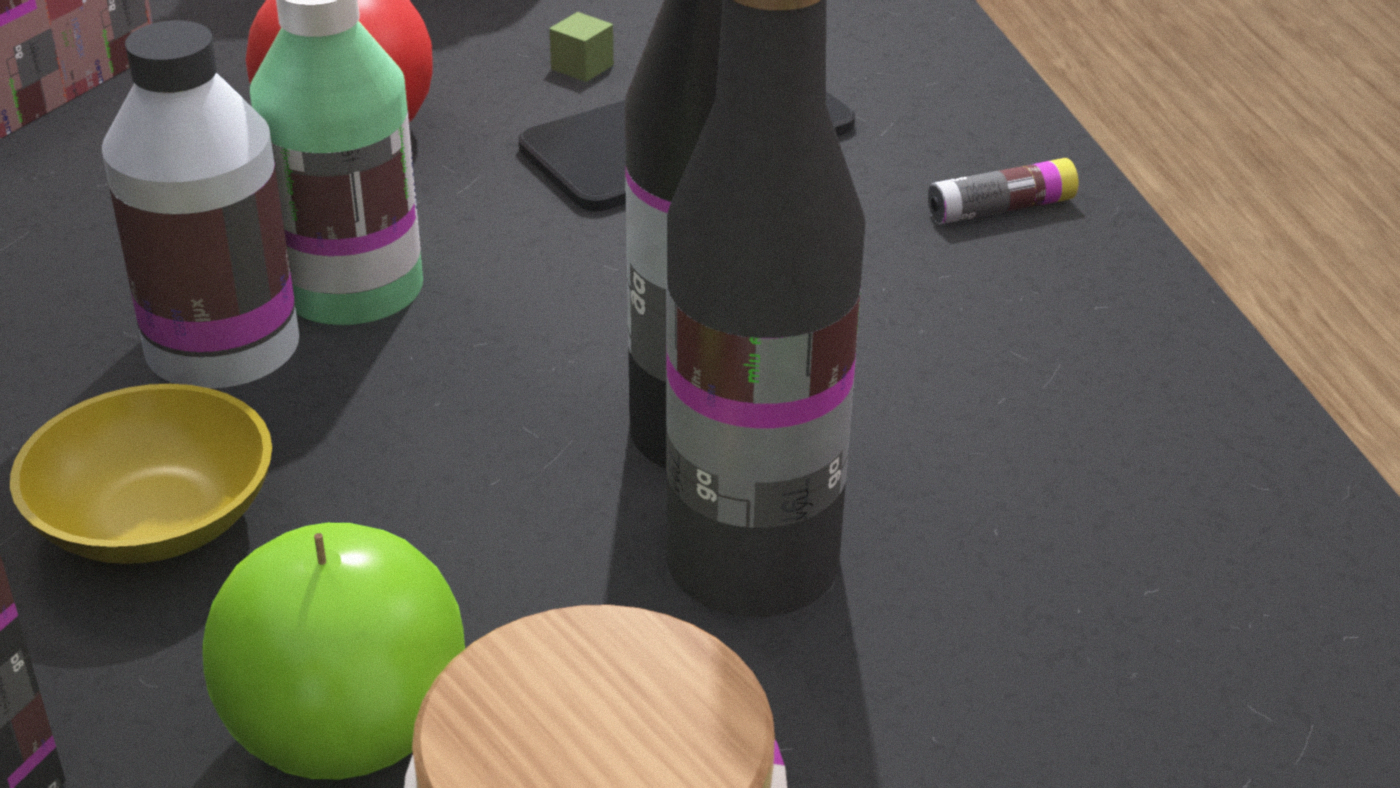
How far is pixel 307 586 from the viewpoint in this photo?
0.540 meters

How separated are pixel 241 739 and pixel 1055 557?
11.09 inches

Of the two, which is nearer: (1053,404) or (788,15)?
(788,15)

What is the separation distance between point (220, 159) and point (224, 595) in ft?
0.630

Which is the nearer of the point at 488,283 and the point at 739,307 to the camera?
the point at 739,307

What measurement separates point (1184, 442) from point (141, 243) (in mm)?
393

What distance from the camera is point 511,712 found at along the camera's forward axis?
0.431 m

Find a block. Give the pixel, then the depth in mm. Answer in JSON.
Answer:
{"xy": [581, 46], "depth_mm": 915}

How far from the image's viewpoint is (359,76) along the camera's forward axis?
0.709m

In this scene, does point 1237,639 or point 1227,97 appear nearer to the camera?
point 1237,639

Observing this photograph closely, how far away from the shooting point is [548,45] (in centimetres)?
95.6

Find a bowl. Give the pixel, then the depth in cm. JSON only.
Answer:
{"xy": [142, 472], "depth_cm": 68.2}

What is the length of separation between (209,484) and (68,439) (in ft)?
0.171

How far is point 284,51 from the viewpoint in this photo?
70.7 cm

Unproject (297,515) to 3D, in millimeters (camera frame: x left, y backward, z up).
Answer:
(143, -670, -43)

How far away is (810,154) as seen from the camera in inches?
21.29

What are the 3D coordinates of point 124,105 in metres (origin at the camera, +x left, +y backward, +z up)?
(0.207, -0.681, 0.104)

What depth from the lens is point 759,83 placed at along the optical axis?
0.527m

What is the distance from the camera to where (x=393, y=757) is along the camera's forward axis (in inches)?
21.81
